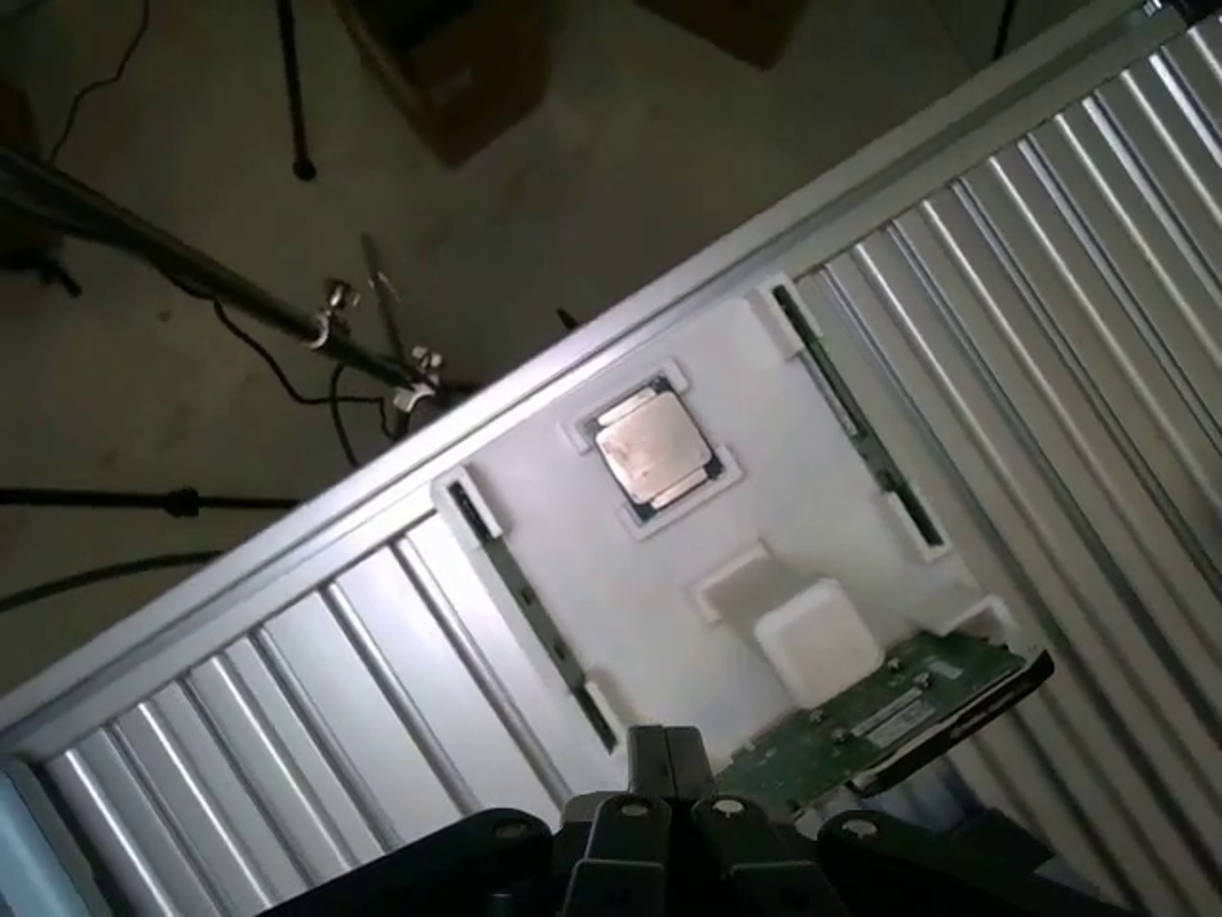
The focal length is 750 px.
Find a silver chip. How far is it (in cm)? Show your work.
Pixel: (653, 449)
Edges: (624, 399), (684, 495)
Size in the image = √((684 − 624)² + (495 − 399)²) = 113 px
Physical size ≈ 5.1 cm
Distance = focal length × physical size / size in the image = 750 × 5.1 / 113 = 33.8 cm
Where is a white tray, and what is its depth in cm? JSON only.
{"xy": [762, 497], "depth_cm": 35.0}
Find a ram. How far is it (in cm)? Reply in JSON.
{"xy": [852, 419], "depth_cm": 33.6}
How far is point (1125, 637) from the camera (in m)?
0.36
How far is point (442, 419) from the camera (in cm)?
35.7
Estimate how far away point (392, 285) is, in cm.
122.8
